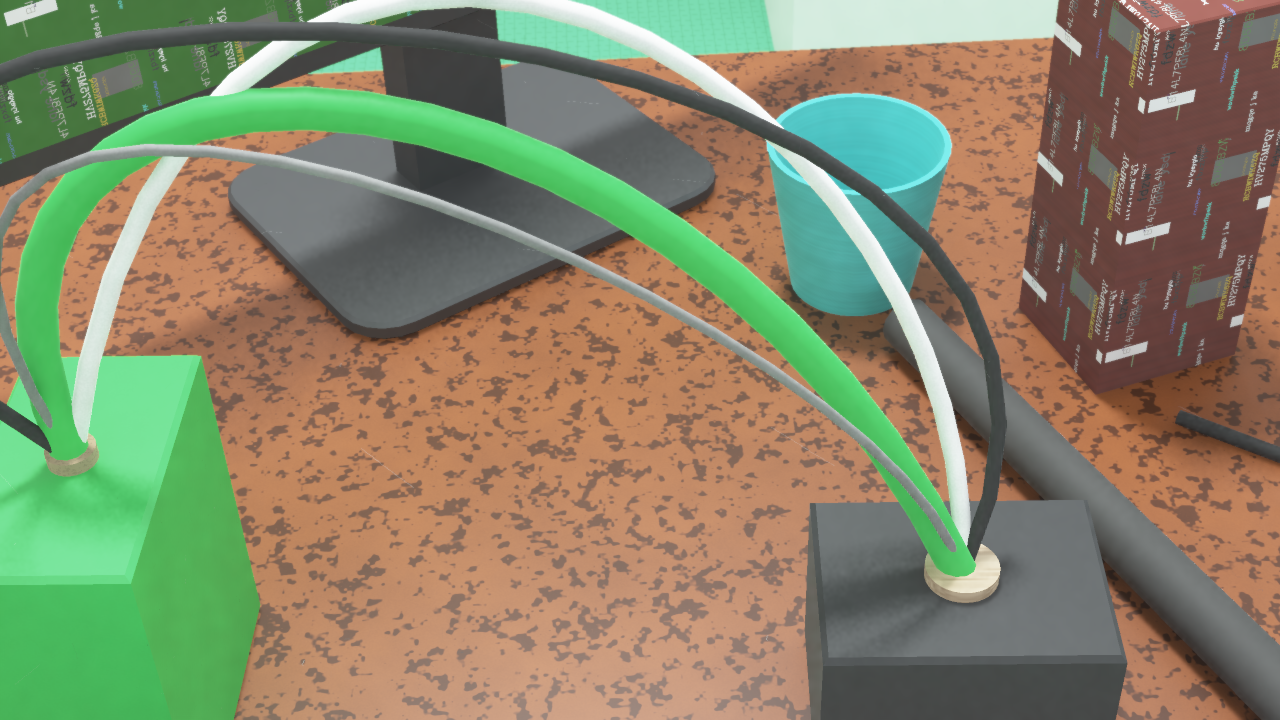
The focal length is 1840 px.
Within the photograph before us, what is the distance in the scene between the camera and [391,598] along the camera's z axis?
0.752 m

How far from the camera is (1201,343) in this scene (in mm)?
840

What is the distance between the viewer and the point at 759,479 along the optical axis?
800 mm

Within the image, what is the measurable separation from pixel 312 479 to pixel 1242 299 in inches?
16.73

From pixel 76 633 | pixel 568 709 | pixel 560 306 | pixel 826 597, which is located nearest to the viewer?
pixel 76 633

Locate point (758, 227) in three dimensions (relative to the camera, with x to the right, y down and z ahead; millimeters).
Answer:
(61, -68, 943)

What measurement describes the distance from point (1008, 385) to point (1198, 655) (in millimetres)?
153

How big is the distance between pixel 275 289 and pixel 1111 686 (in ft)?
1.544

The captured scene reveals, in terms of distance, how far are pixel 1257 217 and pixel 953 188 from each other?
0.644 ft

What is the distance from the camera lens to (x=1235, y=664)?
687 millimetres

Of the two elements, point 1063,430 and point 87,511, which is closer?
point 87,511

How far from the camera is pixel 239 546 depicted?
0.716 metres

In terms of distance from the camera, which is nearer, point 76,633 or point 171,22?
point 76,633

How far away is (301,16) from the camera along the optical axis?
84.9 centimetres

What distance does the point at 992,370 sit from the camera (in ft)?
2.056

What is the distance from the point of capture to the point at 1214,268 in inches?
31.94

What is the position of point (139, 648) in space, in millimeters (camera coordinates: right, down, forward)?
(-163, 94, 598)
